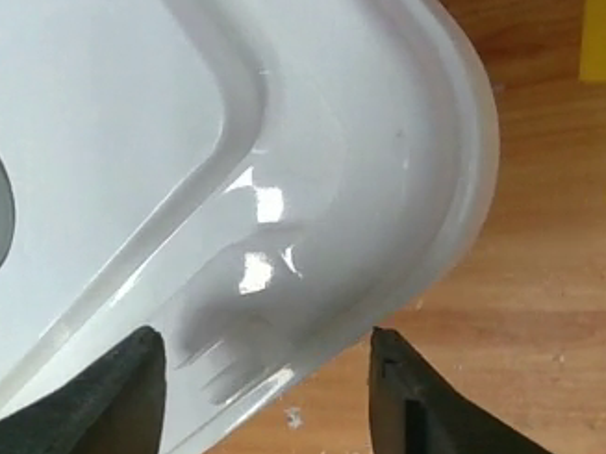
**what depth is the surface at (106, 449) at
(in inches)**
Its depth is about 4.1 inches.

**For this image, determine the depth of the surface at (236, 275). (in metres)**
0.150 metres.

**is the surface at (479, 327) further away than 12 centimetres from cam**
yes

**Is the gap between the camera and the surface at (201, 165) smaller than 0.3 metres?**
yes

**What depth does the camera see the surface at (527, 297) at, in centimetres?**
The camera is 28.7 centimetres from the surface at (527, 297).

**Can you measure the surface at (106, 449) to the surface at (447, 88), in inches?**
They're about 3.0 inches apart.

